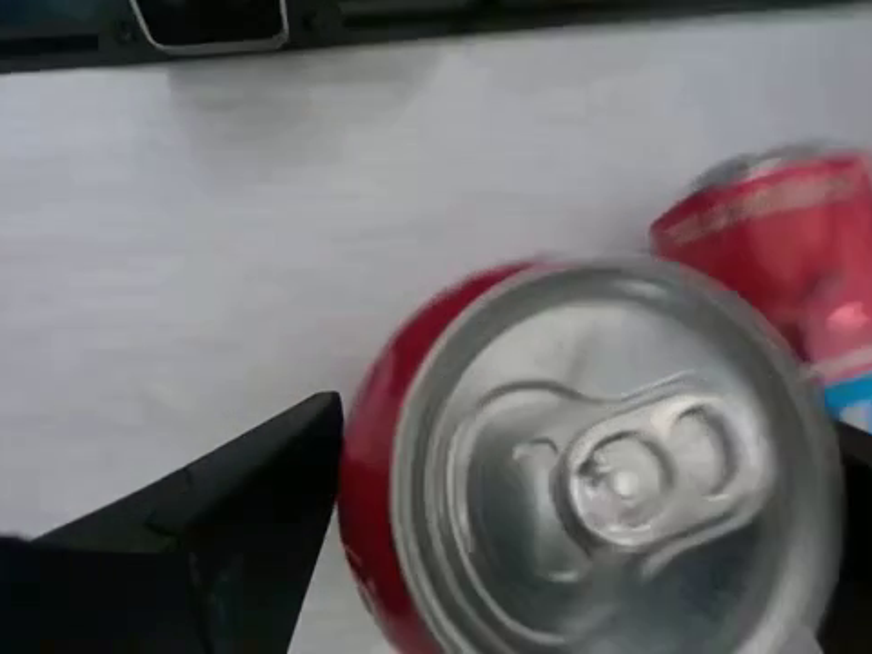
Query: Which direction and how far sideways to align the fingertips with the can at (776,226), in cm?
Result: right by 6.9 centimeters
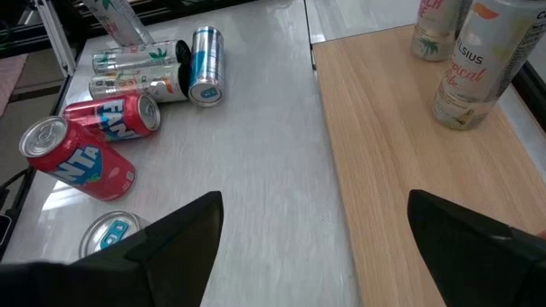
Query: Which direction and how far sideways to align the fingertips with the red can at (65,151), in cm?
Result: left by 25.4 centimeters
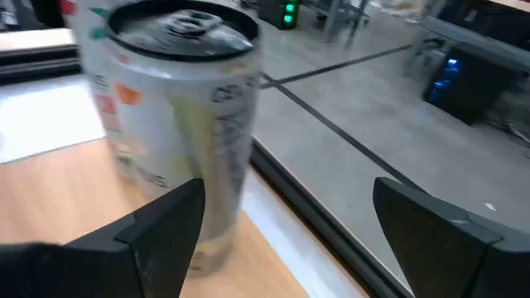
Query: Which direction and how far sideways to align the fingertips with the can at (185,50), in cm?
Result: left by 3.7 centimeters
